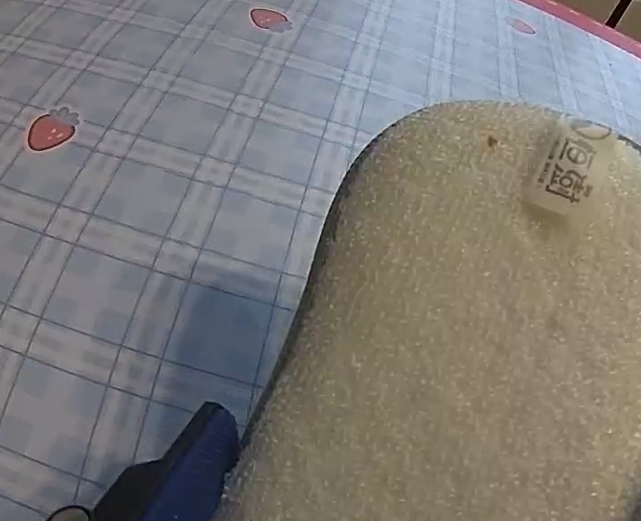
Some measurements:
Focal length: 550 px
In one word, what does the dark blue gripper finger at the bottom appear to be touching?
Sponge

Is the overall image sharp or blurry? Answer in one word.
Blurry

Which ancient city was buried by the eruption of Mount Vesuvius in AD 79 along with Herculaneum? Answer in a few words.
Pompeii

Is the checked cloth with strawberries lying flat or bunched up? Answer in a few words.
Lying flat

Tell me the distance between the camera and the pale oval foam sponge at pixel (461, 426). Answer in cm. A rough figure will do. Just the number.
9

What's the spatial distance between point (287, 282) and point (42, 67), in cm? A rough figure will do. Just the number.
18

